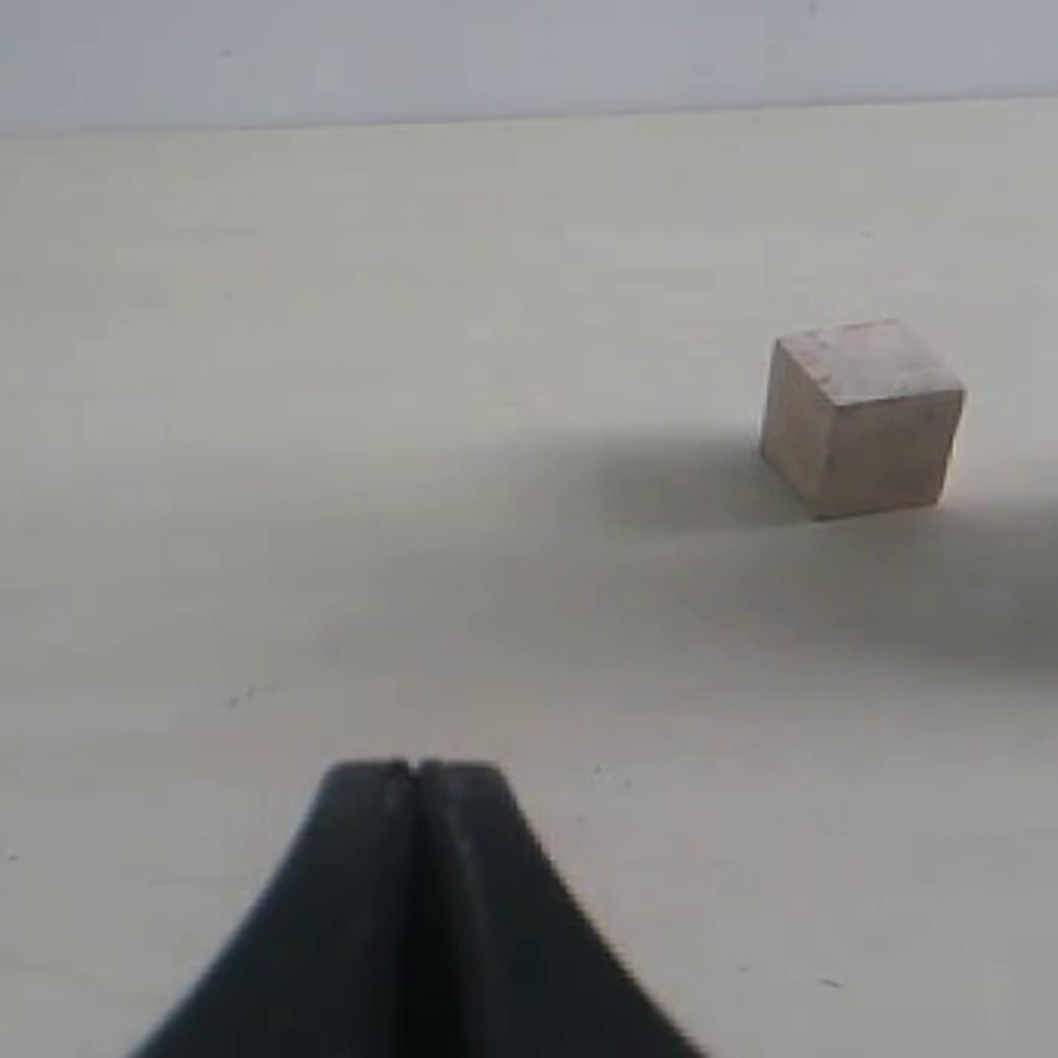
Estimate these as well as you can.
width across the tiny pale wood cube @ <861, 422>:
57 millimetres
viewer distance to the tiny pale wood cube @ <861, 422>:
419 millimetres
